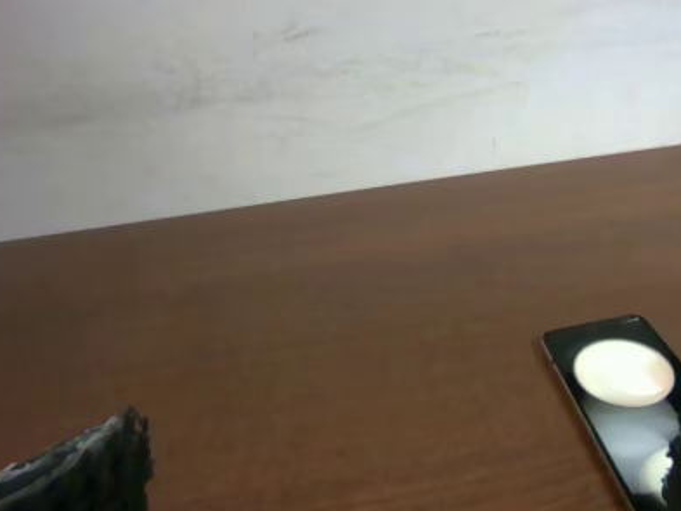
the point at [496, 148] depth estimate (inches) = 23.3
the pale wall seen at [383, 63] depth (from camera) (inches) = 21.8
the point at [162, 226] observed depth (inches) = 24.8
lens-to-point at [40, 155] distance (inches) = 24.1
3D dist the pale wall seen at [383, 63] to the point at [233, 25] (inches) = 5.7
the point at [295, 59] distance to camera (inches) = 21.9
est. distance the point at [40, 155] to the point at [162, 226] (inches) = 5.3
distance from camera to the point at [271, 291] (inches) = 18.6
